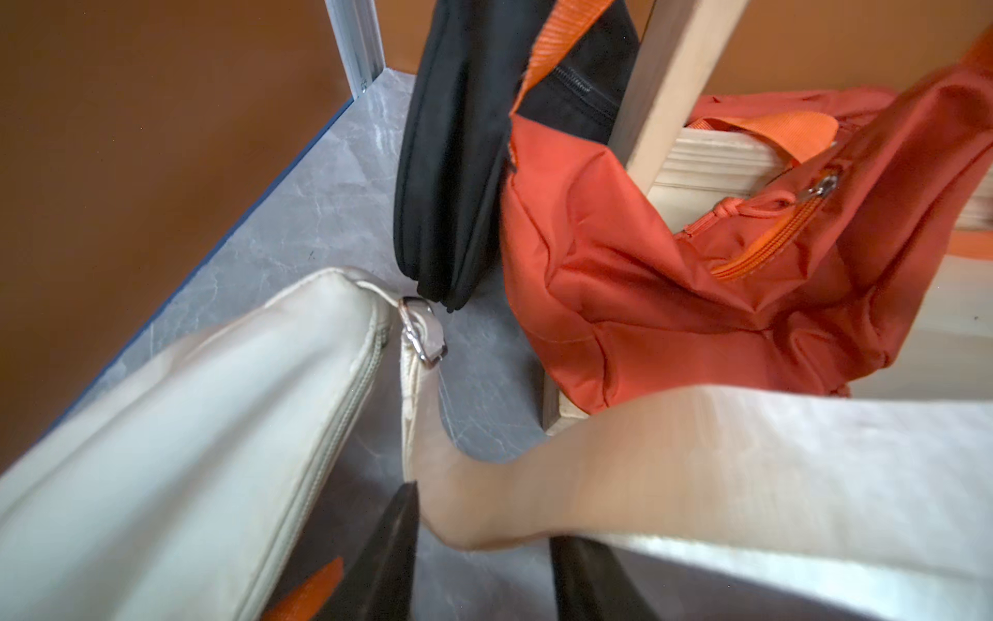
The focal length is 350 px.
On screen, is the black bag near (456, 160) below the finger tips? no
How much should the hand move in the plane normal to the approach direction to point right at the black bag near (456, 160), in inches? 0.4 to the left, 3.0 up
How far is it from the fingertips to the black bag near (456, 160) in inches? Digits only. 4.0
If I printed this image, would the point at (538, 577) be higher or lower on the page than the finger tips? lower
